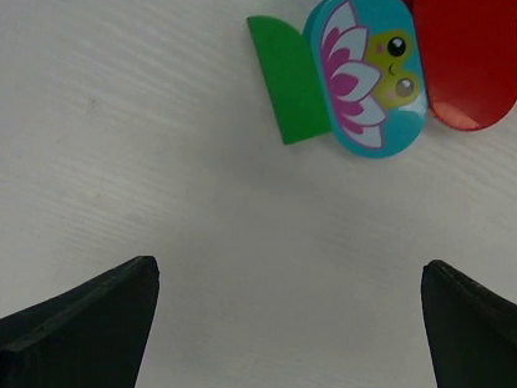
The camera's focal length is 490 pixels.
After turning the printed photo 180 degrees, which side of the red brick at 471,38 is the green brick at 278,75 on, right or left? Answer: right
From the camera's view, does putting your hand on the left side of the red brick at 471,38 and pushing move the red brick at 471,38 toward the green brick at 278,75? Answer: no
